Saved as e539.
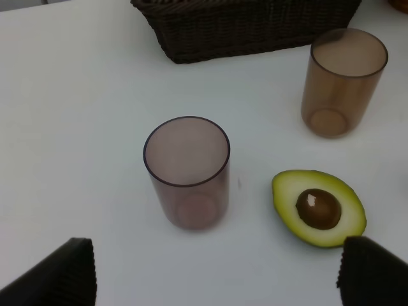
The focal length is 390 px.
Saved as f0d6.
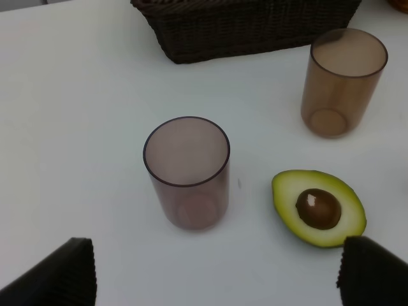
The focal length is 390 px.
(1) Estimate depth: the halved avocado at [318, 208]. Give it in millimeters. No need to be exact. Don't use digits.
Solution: three hundred forty millimetres
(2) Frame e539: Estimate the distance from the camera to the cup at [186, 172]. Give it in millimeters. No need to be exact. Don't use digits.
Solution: three hundred ninety-five millimetres
